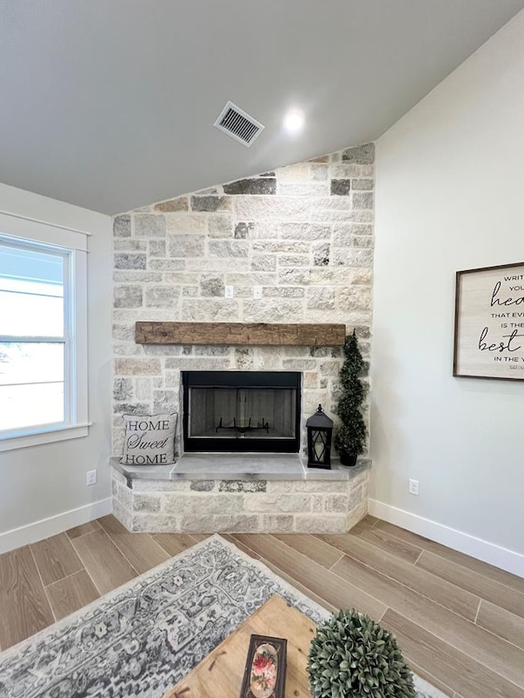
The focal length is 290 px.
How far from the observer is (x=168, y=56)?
141 centimetres

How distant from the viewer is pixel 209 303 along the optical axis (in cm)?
234

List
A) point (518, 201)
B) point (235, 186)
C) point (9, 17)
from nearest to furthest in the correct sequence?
point (9, 17) → point (518, 201) → point (235, 186)

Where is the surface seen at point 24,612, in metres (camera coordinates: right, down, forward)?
(-1.20, 1.33, 1.42)

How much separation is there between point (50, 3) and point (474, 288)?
2.47 metres

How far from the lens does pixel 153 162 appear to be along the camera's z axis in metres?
1.97

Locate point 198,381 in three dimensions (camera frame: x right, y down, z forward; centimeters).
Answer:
(-53, 27, 242)

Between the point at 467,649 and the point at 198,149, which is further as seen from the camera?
the point at 198,149

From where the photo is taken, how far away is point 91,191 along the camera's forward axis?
2072 millimetres

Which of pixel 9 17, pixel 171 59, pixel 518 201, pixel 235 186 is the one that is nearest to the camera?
pixel 9 17

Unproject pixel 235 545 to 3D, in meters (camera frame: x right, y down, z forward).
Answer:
(-0.18, 1.32, 1.92)

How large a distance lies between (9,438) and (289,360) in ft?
6.56

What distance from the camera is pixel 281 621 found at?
1025 millimetres

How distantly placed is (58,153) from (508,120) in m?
2.67

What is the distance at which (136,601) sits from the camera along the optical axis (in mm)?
1474

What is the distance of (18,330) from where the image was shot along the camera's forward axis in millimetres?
1998

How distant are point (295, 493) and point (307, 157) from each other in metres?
2.56

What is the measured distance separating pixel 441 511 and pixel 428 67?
2.88m

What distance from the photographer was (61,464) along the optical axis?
210 cm

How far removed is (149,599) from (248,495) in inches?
31.9

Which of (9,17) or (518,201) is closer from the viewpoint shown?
(9,17)

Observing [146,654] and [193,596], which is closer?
[146,654]

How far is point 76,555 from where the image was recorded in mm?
1834
